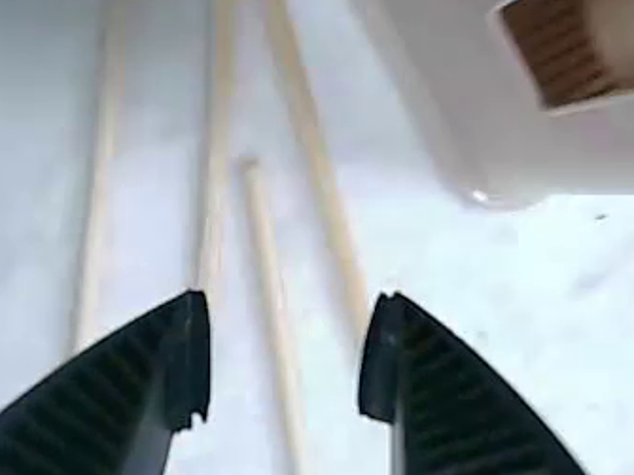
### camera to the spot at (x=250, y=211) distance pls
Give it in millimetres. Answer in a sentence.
From the lens, the spot at (x=250, y=211) is about 214 millimetres away.

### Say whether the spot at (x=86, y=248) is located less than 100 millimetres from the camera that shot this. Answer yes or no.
No

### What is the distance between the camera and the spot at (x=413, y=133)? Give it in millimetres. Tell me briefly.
The depth at the spot at (x=413, y=133) is 224 millimetres.

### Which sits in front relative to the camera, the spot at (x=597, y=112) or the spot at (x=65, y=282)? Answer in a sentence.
Depth-wise, of the spot at (x=597, y=112) and the spot at (x=65, y=282), the nearer is the spot at (x=597, y=112).

